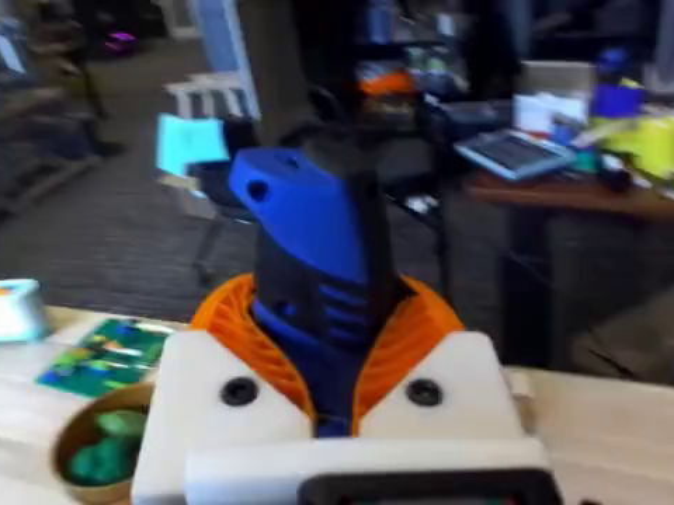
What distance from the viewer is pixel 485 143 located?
64.98 inches

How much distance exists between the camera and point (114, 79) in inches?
169.46

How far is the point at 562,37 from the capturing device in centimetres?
208.9

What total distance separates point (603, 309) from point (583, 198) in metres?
0.97

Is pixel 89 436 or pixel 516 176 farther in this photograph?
pixel 516 176

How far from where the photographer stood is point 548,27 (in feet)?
6.89

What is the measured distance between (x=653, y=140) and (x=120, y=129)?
3.65 m

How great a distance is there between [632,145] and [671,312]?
2.672ft

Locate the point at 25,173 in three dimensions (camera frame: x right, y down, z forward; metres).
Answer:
(-1.550, -0.396, 2.519)

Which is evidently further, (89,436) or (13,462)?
(13,462)

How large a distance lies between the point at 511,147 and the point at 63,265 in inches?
74.30

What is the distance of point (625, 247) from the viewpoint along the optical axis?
100.03 inches

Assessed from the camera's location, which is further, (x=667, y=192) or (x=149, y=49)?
(x=149, y=49)

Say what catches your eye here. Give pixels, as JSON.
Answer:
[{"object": "blue screwdriver", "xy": [318, 260]}]

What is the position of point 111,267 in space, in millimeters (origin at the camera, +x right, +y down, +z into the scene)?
(-973, 63, 2199)

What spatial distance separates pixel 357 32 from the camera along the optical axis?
107.45 inches

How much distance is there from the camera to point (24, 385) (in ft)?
2.47

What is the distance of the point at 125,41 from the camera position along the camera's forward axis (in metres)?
4.14
